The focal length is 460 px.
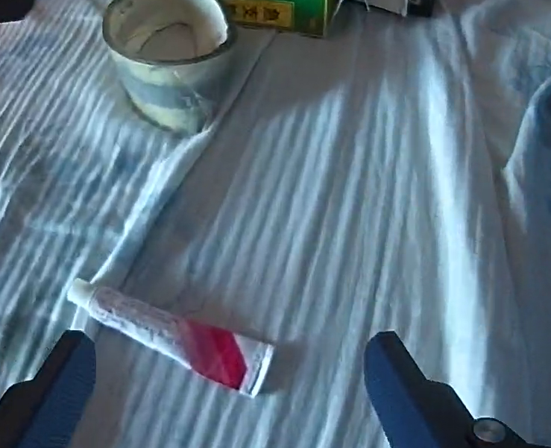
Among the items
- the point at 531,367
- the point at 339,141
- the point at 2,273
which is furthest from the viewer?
the point at 339,141

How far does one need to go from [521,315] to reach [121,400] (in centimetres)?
18.6

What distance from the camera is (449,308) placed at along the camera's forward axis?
0.200m

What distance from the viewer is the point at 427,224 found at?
0.224 meters

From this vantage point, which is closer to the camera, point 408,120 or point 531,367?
point 531,367

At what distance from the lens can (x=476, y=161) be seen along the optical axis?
9.12 inches

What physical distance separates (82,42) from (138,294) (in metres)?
0.205

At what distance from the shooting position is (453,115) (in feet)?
0.819

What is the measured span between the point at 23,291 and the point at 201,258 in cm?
9.3

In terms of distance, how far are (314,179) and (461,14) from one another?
0.635ft

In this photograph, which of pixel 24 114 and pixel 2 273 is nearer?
pixel 2 273

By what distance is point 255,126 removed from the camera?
0.254m

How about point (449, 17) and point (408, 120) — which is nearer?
point (408, 120)

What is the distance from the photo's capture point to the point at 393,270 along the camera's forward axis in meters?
0.213

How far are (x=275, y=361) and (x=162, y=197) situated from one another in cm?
9.8

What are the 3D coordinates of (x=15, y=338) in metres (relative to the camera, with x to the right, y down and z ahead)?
(-0.124, 0.057, 0.192)

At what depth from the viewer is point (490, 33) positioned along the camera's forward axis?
297 millimetres

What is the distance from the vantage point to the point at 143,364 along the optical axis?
189 mm

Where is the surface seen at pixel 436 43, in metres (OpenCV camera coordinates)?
(0.113, -0.122, 0.287)

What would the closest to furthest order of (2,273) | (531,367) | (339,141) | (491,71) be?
(531,367), (2,273), (339,141), (491,71)

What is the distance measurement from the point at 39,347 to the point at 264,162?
148 mm

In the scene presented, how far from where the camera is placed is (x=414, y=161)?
0.797ft

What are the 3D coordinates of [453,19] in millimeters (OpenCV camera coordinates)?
(135, -149, 300)
